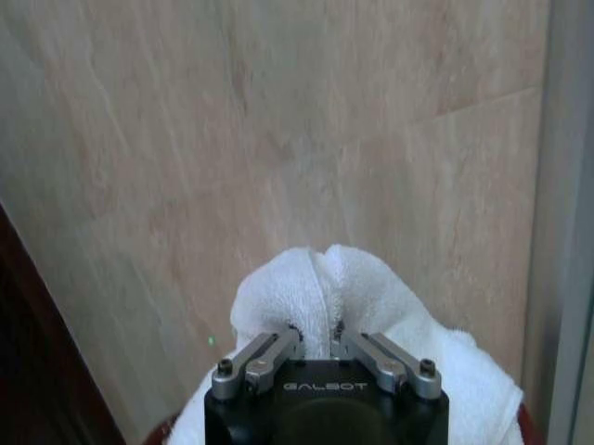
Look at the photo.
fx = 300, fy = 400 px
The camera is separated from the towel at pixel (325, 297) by eighteen centimetres.
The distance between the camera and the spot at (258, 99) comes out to twenty-five centimetres.
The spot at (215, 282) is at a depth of thirty centimetres.
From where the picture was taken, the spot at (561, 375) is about twenty-eight centimetres away.
